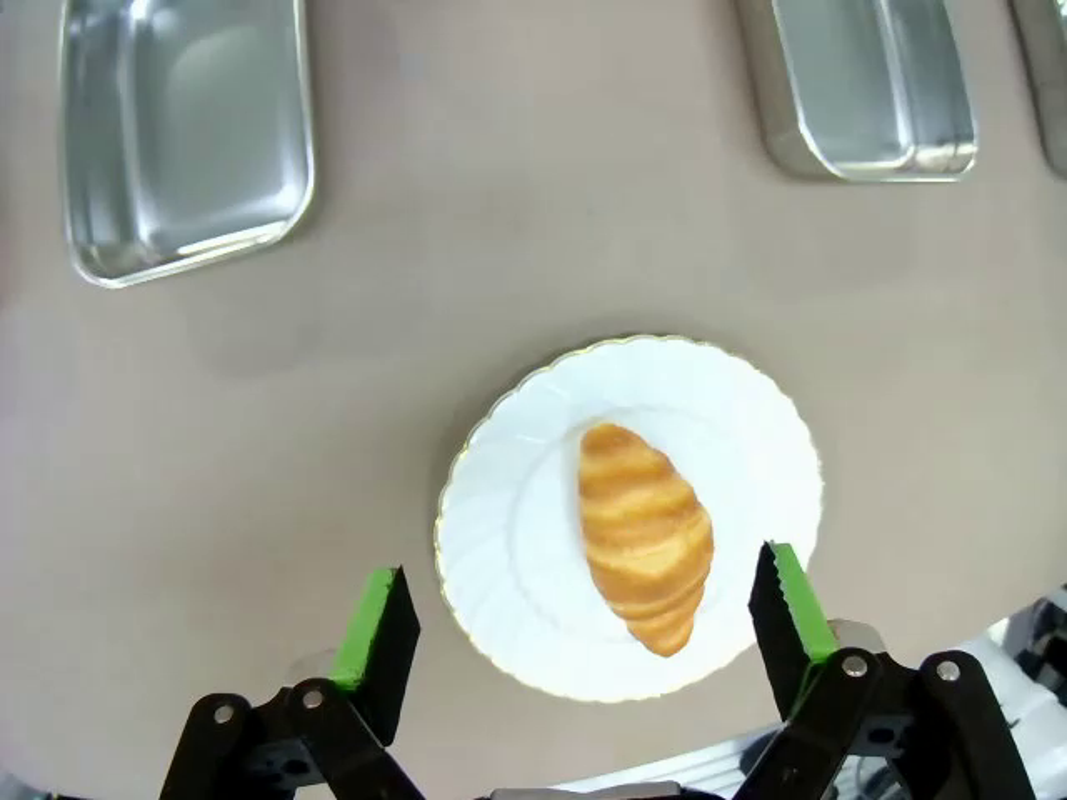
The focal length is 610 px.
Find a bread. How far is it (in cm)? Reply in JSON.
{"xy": [646, 525], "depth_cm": 29.3}
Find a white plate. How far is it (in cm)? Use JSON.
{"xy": [517, 584], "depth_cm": 32.7}
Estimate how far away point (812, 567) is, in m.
0.362
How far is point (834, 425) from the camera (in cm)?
33.9
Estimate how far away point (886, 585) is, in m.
0.377
